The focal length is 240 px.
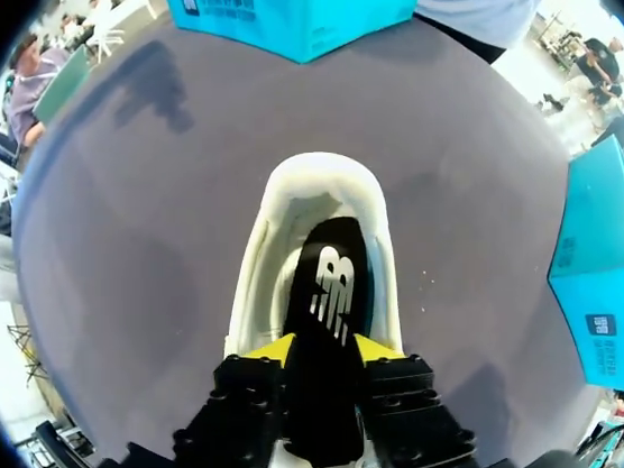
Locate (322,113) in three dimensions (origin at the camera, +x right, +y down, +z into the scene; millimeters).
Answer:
(9, -123, 219)

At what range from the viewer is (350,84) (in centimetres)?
23.1

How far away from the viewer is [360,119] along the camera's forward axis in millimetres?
218

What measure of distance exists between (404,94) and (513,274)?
240 mm

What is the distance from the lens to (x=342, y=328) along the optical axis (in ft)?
0.444

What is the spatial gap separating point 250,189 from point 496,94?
1.317 feet

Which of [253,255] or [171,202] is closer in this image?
[253,255]

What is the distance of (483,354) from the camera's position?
0.167 metres

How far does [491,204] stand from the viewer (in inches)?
7.91

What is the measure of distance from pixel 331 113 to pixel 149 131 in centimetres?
21.7

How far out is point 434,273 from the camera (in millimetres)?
185

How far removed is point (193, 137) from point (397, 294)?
25.2 centimetres

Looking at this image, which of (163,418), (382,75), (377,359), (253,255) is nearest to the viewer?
(377,359)

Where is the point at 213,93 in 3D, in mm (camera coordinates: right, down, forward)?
(-118, -168, 229)

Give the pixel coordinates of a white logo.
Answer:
(330, 294)

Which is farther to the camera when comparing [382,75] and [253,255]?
[382,75]

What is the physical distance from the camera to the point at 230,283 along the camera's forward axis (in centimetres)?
18.3

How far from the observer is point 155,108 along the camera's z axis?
0.228 metres
